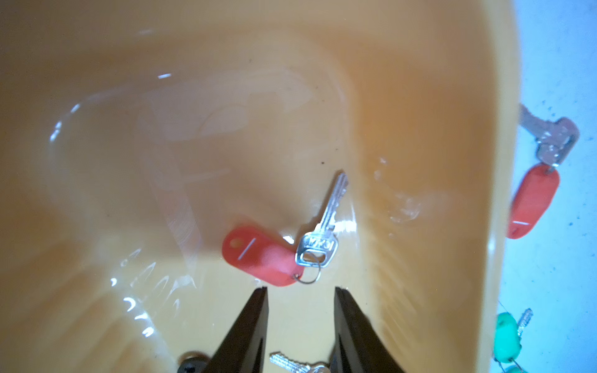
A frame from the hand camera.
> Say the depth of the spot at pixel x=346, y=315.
0.076 m
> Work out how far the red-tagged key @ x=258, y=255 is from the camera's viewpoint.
0.116 m
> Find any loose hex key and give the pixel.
loose hex key not visible
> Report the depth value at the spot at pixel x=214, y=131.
0.095 m
